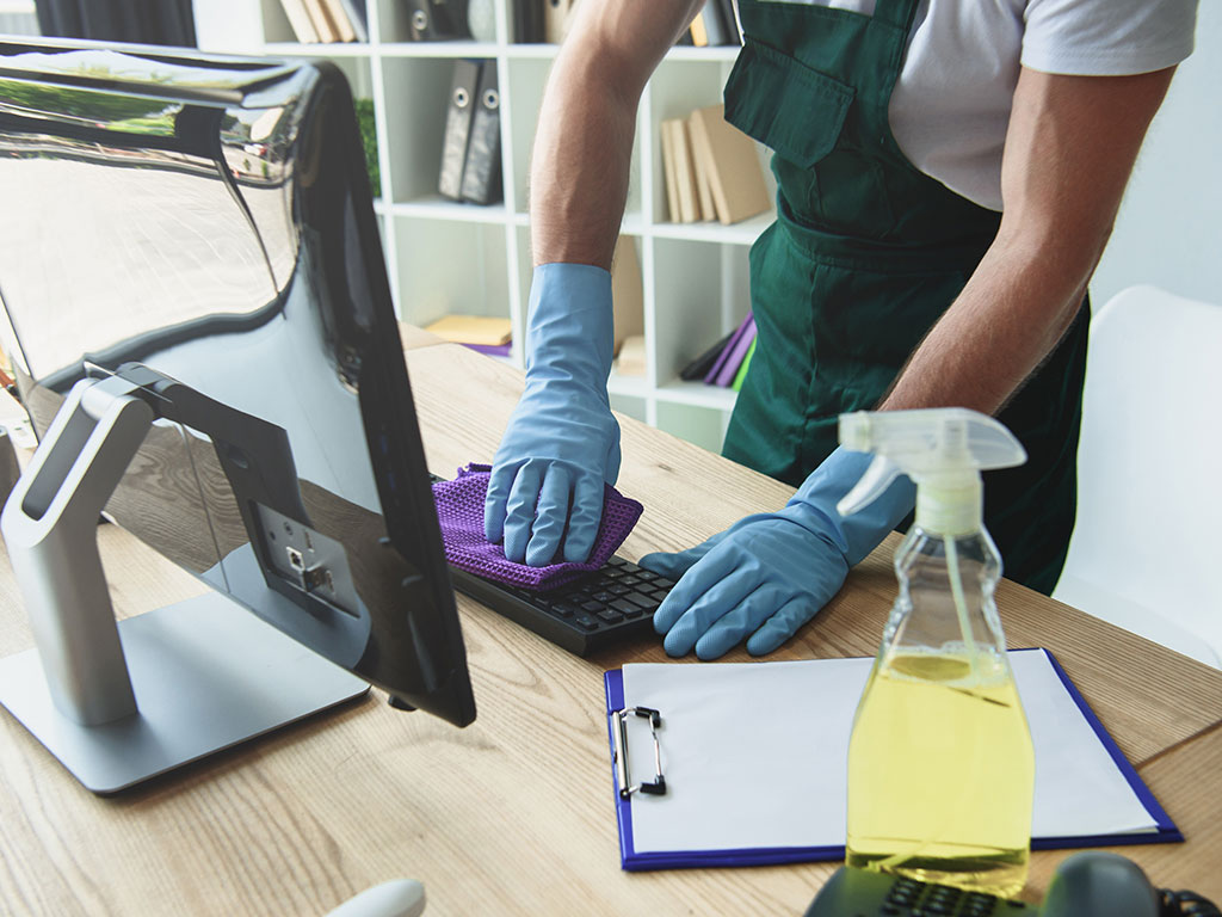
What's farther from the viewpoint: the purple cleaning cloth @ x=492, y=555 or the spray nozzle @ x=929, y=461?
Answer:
purple cleaning cloth
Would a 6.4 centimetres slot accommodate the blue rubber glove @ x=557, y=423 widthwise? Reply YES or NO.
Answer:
NO
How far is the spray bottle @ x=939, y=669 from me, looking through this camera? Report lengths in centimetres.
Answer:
90.5
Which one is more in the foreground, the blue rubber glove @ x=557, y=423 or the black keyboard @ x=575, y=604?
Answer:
black keyboard
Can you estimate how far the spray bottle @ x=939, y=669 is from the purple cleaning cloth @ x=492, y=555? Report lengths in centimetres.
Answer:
48.8
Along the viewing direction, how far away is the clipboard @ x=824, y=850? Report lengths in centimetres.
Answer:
101.5
